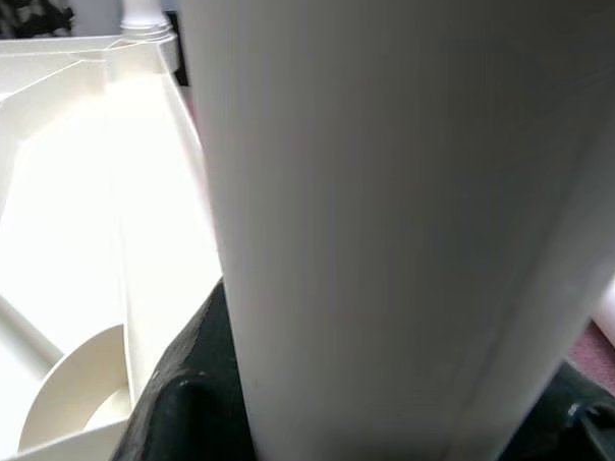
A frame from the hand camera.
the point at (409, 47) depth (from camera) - 47 millimeters.
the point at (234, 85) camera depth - 54 millimeters.
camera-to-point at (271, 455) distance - 62 millimeters.
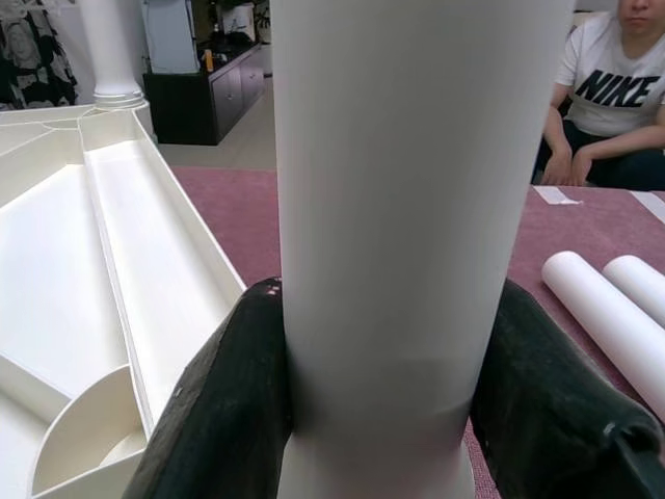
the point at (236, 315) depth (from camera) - 72 millimeters.
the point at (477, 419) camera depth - 70 millimeters.
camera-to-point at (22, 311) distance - 212 millimeters.
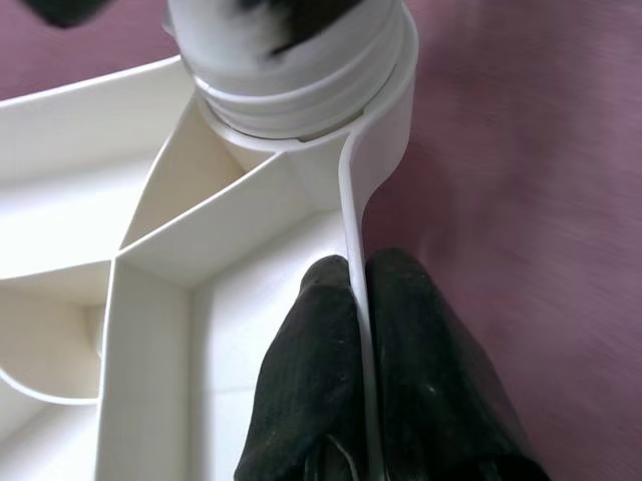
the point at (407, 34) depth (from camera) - 100 millimeters.
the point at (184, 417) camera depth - 132 millimeters.
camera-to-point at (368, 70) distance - 92 millimeters.
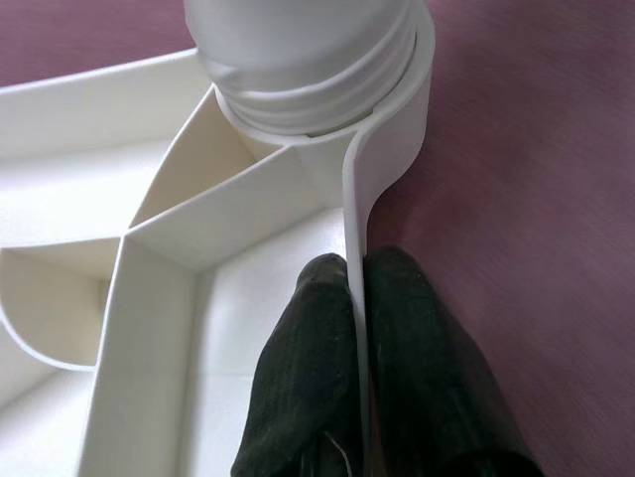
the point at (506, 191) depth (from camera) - 113 millimeters.
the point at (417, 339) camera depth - 61 millimeters.
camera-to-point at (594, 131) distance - 114 millimeters.
